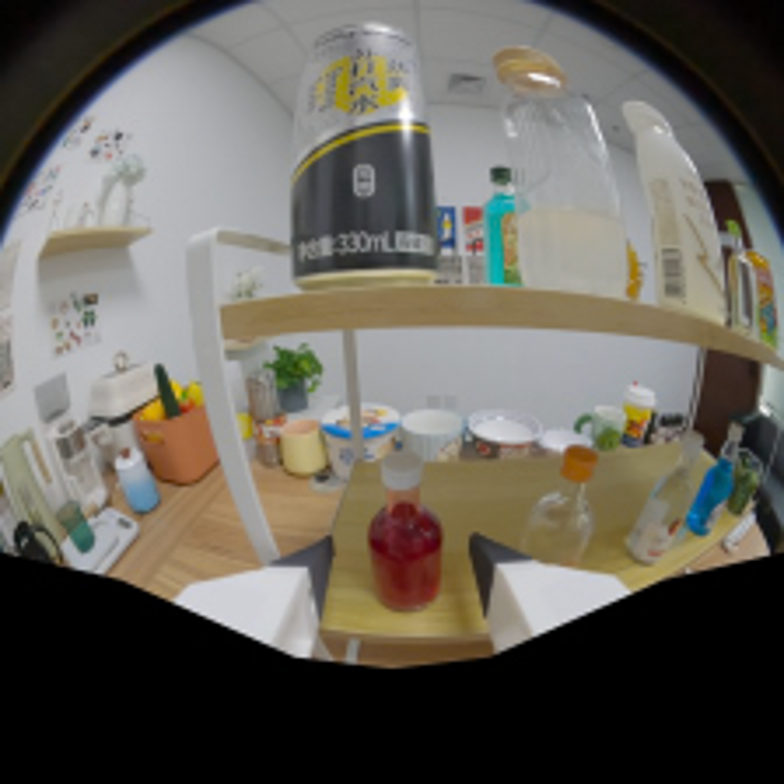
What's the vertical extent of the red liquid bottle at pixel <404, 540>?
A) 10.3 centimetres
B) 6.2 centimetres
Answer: A)
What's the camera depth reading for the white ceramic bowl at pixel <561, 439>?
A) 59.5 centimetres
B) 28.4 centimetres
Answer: A)
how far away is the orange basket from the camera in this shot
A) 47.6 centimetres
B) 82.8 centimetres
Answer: A)
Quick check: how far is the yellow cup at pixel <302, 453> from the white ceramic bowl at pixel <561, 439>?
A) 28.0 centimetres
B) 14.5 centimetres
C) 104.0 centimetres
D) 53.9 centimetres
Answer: D)
